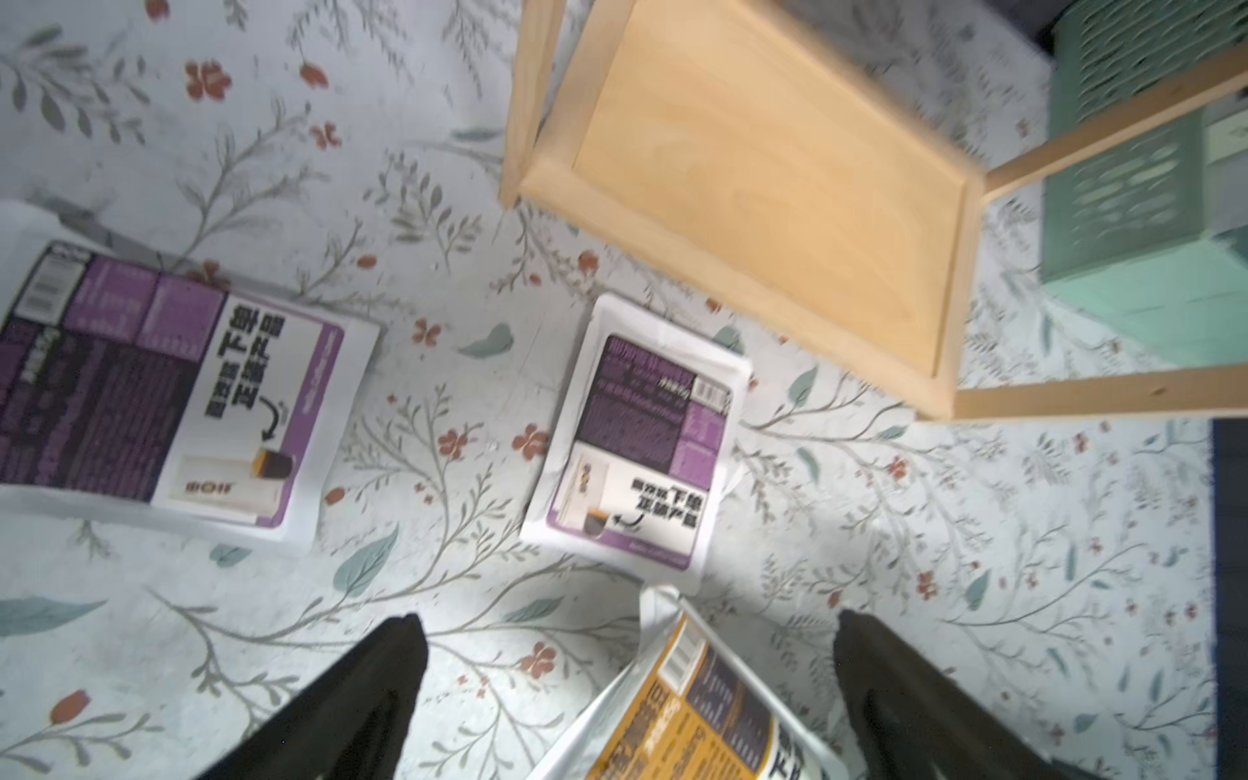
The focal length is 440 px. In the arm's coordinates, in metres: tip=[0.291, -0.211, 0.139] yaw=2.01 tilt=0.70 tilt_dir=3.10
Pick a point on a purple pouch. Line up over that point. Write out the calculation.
Purple pouch: pixel (642, 452)
Spot straight below the gripper: (532, 541)
Gap right in the picture ≈ 0.053 m
Gap up in the picture ≈ 0.038 m
Picture right, in the arm's axes = (cos(yaw), sin(yaw)) = (cos(2.01), sin(2.01)) = (-0.425, 0.905)
Picture up, in the arm's axes = (-sin(yaw), cos(yaw)) = (-0.905, -0.425)
Move = gap right · picture right + gap up · picture up = 0.053 · (-0.425, 0.905) + 0.038 · (-0.905, -0.425) = (-0.057, 0.032) m
Goal = tip + move = (0.291, -0.211) + (-0.057, 0.032) = (0.234, -0.179) m
Distance to move = √((-0.057)² + 0.032²) = 0.065 m
Lined up already (within 0.02 m)? 0.065 ≥ 0.02, so no
